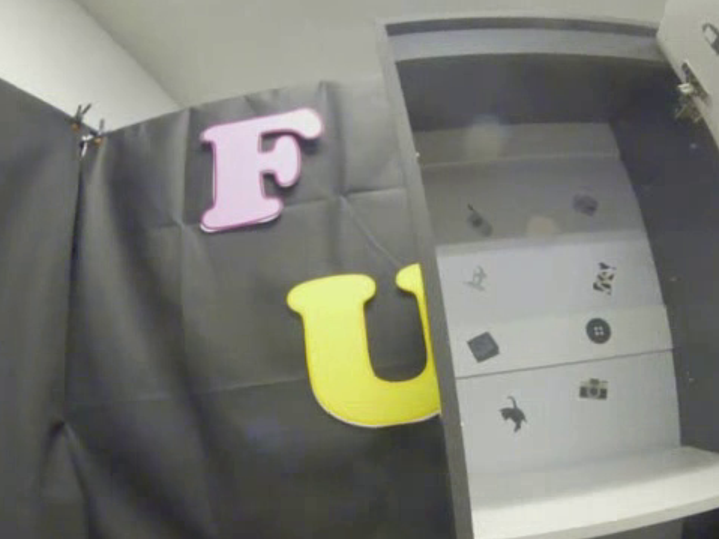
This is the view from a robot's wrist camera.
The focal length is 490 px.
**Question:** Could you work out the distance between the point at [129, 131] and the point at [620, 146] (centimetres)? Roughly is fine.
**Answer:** ~117 centimetres

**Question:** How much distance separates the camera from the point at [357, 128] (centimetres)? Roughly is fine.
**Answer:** ~108 centimetres

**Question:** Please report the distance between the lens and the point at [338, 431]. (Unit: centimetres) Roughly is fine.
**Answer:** ~80 centimetres

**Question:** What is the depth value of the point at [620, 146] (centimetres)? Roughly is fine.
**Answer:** ~74 centimetres

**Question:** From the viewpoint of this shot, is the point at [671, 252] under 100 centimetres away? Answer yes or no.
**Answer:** Yes

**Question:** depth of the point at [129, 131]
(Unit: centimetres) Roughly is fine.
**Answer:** ~117 centimetres

